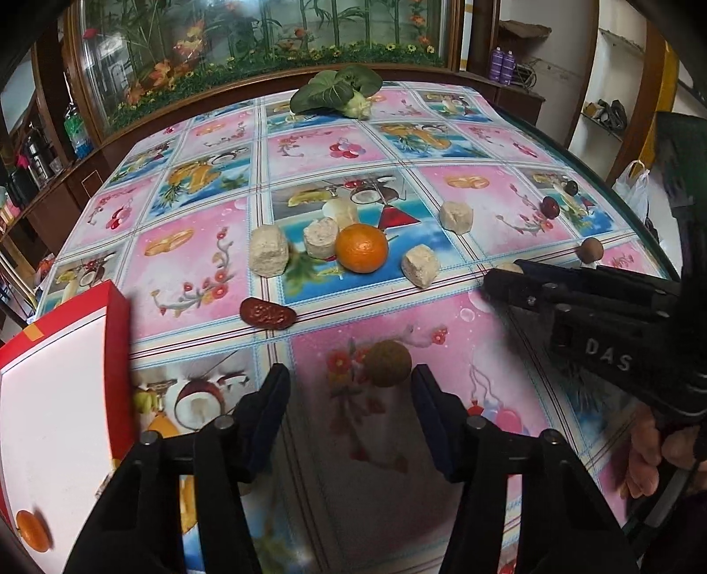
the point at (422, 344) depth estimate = 5.6 in.
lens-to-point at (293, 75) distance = 32.6 in.
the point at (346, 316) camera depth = 6.0 in.
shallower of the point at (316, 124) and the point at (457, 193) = The point at (457, 193).
